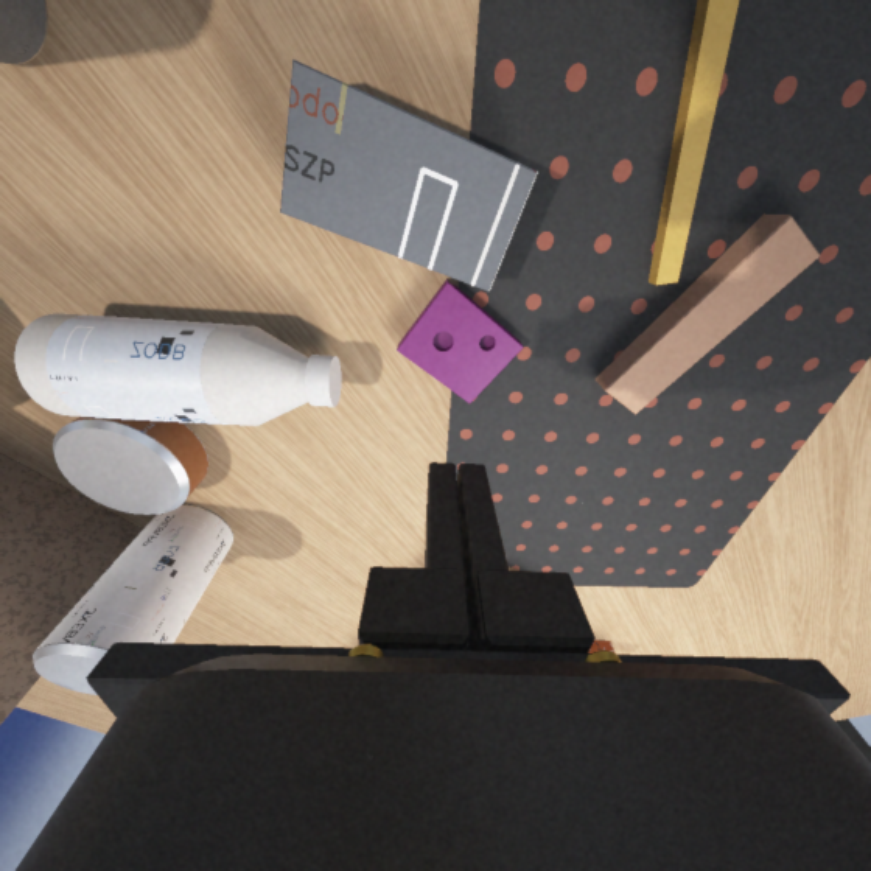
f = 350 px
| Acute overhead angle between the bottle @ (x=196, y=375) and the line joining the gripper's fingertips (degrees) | 1 |
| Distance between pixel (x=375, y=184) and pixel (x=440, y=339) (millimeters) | 88 |
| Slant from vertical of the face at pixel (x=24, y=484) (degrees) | 0 |
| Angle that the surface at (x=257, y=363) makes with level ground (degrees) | 51 |
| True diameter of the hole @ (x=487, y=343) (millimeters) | 10 |
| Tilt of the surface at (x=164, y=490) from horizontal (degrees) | 0 |
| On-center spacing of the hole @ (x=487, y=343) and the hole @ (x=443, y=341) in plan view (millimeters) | 27 |
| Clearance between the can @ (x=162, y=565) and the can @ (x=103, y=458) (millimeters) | 16 |
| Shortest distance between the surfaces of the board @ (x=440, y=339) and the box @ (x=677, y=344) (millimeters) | 61 |
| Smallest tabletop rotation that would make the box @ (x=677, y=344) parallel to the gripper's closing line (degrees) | 58 |
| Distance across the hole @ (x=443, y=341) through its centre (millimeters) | 13 |
